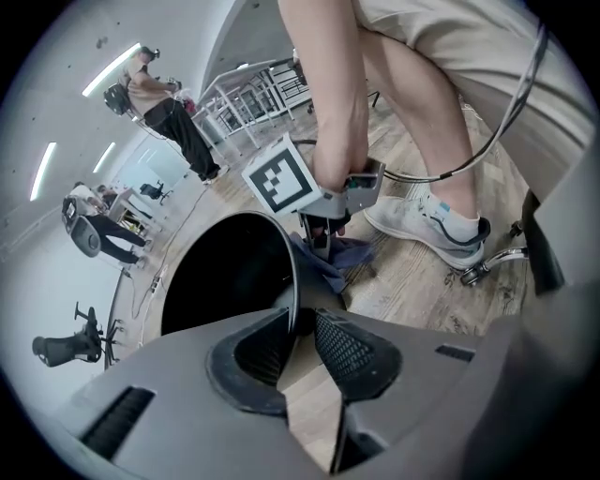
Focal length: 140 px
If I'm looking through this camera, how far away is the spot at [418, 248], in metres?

0.284 metres

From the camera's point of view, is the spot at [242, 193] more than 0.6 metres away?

yes

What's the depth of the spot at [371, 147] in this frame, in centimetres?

56.0 centimetres

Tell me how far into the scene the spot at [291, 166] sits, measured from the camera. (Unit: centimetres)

13.1 centimetres

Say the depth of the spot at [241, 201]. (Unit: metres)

0.758 metres

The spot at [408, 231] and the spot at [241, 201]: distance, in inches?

30.9 inches

